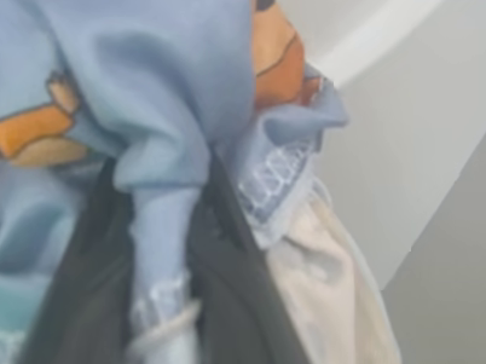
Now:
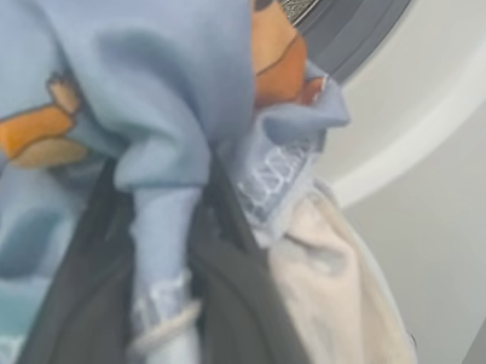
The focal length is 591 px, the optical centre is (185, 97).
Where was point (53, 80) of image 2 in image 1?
moved
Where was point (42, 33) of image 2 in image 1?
moved
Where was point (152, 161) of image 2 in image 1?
moved
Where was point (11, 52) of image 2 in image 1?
moved
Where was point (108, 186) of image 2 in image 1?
on the gripper
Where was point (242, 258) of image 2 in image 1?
on the gripper
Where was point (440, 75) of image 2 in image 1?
out of view
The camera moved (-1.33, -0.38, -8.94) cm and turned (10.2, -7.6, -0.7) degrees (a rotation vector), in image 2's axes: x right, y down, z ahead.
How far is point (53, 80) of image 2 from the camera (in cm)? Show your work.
Match in image 1: it moved, so can't triangulate
Estimated depth ~ 7.8 cm
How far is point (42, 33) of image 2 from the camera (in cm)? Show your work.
Match in image 1: it moved, so can't triangulate
Estimated depth ~ 8.0 cm
